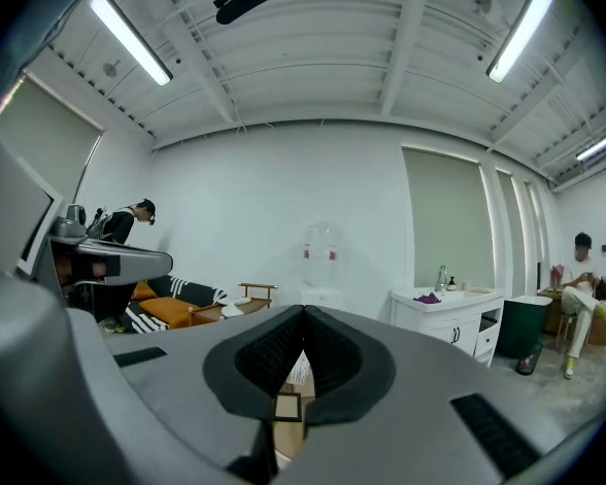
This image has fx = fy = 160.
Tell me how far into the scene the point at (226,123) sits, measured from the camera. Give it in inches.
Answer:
roughly 66.8 in
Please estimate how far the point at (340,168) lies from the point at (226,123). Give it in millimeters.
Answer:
roughly 1727 mm
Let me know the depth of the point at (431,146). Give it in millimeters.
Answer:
roughly 1439 mm
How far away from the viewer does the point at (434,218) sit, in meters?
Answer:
roughly 1.395 m
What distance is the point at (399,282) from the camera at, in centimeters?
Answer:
roughly 131.6 cm
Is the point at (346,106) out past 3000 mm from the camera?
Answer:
no
